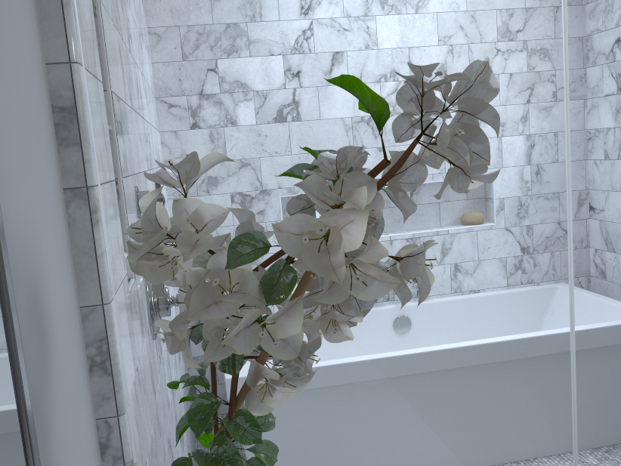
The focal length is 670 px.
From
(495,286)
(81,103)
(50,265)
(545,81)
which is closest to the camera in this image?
(50,265)

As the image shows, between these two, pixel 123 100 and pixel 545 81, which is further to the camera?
pixel 545 81

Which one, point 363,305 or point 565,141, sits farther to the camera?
point 565,141

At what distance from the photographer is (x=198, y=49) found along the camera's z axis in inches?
229

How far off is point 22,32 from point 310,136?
15.8 feet

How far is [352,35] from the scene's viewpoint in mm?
5654

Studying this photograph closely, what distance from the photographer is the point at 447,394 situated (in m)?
3.95

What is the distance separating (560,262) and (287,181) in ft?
7.17

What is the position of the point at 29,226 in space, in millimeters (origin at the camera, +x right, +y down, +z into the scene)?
(-289, -7, 691)

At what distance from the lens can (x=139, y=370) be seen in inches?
145

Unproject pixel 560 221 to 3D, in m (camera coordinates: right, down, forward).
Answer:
(1.83, -0.08, 4.92)

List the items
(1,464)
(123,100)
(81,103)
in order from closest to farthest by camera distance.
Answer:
1. (1,464)
2. (81,103)
3. (123,100)

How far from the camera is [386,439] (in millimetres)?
3948

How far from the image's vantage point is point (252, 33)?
5.78 metres

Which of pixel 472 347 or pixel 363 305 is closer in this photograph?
pixel 363 305

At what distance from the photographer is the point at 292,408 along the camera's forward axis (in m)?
4.22

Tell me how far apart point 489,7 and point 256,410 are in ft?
18.0

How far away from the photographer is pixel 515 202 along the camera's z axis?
5.02 metres

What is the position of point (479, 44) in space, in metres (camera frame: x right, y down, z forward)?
(1.36, -1.52, 5.45)

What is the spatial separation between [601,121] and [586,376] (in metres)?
2.13

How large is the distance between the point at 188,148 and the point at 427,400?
2967 millimetres

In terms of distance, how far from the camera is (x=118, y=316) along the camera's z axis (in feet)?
12.3

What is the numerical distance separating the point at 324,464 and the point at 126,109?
2.63 m
